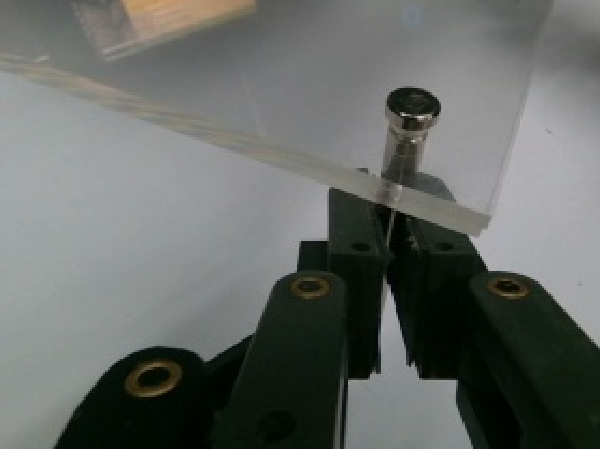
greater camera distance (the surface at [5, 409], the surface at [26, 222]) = the surface at [26, 222]
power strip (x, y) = not in frame
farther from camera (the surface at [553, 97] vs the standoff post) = the surface at [553, 97]
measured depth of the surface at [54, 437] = 0.120 m
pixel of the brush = can't see any brush
